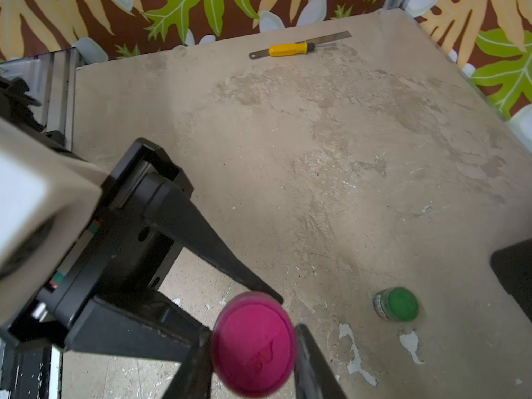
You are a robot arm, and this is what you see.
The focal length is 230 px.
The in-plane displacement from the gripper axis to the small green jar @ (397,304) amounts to 15.5 cm to the right and 11.0 cm down.
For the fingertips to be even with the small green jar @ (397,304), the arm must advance 11.7 cm.
